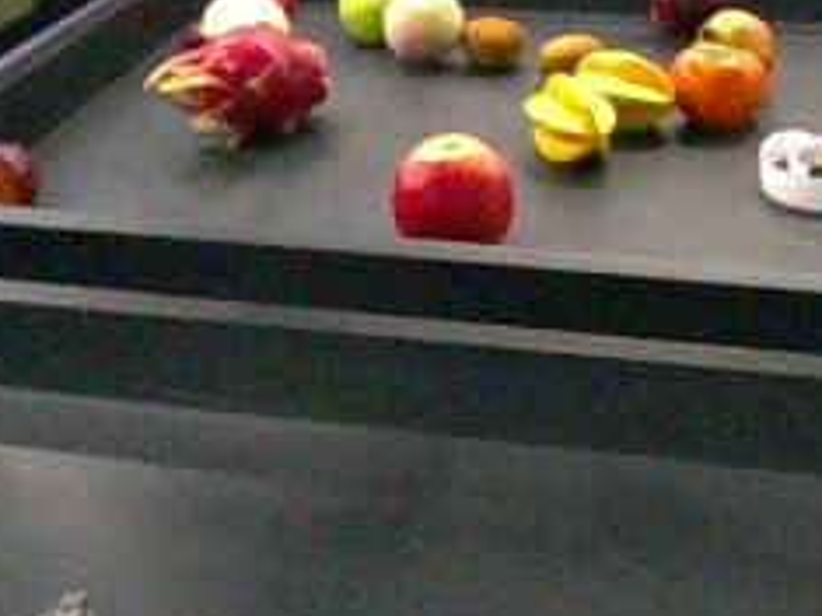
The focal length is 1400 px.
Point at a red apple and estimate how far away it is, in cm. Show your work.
Position in the image: (452, 180)
Edges: (393, 187), (512, 187)
Size in pixels = 512 - 393 = 119 px
Actual size: about 8.9 cm
Depth = focal length * actual size / size in pixels = 1400 * 8.9 / 119 = 104.7 cm
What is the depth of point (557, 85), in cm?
121.7
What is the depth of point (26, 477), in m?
0.816
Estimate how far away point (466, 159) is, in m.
1.041
